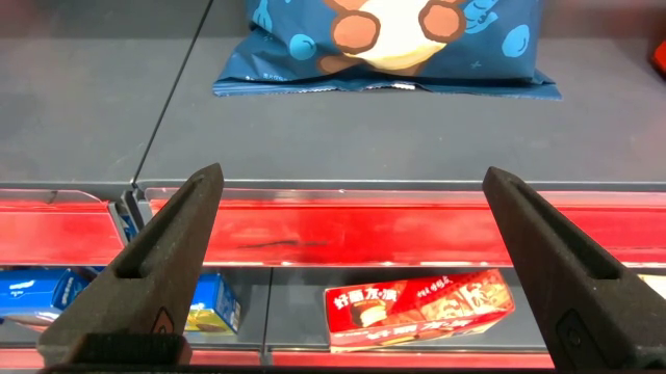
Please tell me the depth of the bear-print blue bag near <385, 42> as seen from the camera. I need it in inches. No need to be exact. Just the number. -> 7
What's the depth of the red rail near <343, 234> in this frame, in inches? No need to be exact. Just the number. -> 7
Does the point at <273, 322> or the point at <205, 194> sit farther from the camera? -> point at <273, 322>
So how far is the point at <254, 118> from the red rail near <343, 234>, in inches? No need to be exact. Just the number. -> 3
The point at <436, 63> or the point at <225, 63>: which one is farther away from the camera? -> point at <225, 63>
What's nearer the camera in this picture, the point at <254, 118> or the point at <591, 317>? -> point at <591, 317>
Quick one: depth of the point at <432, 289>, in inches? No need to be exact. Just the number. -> 17
